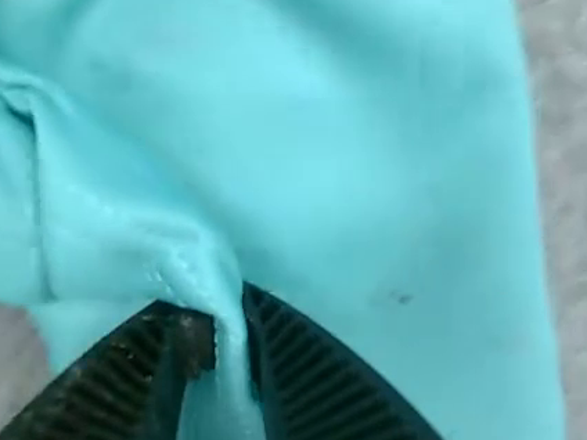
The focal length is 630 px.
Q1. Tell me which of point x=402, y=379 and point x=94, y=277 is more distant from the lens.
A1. point x=402, y=379

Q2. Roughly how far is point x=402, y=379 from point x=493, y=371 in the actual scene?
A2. 2.5cm

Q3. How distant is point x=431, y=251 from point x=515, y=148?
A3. 3.0cm

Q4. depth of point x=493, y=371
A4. 16.8cm

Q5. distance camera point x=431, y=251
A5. 15.4cm

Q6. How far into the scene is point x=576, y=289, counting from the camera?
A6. 17.8cm

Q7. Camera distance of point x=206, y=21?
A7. 12.7cm

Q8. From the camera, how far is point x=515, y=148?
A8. 14.9cm

